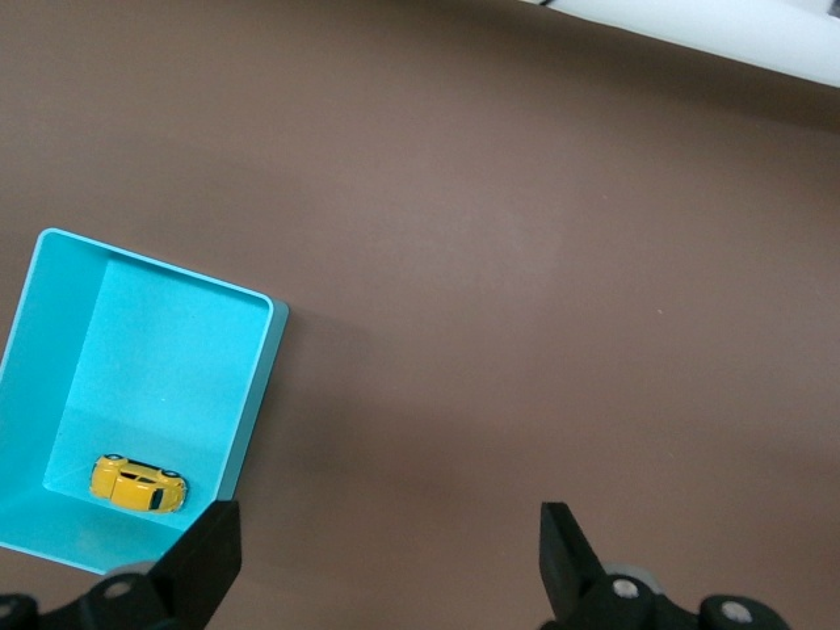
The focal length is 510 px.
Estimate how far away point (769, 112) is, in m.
0.57
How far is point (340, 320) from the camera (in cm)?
59.1
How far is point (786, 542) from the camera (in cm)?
61.0
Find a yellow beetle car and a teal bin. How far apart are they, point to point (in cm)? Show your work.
Yellow beetle car: at (133, 484), depth ≈ 56.0 cm
Teal bin: at (138, 357), depth ≈ 59.1 cm
Offset in the image plane ≈ 14.0 cm
Depth offset = 59.1 − 56.0 = 3.1 cm
Total distance = √(offset in the image plane² + depth offset²) = √(14.0² + 3.1²) = 14.3 cm
